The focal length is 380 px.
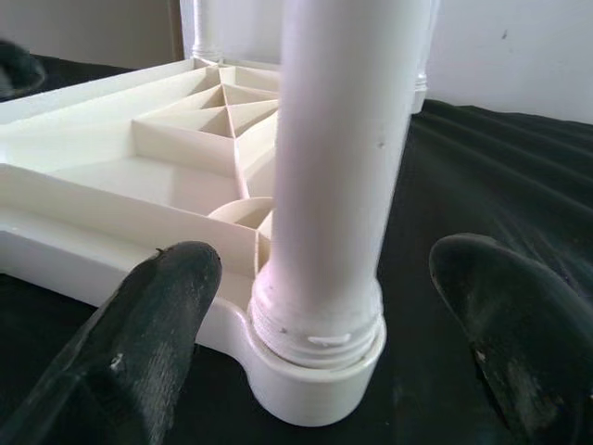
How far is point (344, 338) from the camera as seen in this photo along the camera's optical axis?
0.129 metres

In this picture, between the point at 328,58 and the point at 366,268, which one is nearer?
the point at 328,58

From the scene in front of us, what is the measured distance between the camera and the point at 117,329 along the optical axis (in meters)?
0.061

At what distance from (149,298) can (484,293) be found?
68 mm

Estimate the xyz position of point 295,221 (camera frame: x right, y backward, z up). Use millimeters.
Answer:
(-1, -110, -1)

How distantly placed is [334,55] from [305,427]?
13.9cm

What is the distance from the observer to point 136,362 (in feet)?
0.198

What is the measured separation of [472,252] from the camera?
8.8cm

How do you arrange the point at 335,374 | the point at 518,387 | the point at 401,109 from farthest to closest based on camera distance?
the point at 335,374
the point at 401,109
the point at 518,387

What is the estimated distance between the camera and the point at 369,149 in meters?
0.096

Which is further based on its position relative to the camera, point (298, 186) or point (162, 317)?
point (298, 186)

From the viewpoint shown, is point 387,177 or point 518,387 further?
point 387,177

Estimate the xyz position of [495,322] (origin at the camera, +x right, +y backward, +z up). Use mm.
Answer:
(40, -74, -21)

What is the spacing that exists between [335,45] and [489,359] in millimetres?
75

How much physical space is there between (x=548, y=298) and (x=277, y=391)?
0.338ft

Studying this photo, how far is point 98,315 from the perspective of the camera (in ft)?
0.207

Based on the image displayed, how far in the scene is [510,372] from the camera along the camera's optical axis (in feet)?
0.226

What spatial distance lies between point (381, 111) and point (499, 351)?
59mm

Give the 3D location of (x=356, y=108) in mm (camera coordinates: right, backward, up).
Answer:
(14, -90, 26)

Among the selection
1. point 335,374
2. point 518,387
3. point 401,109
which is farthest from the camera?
point 335,374

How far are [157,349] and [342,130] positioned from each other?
2.51 inches

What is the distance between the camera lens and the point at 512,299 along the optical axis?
0.072 meters

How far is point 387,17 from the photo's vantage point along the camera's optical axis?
0.082 m
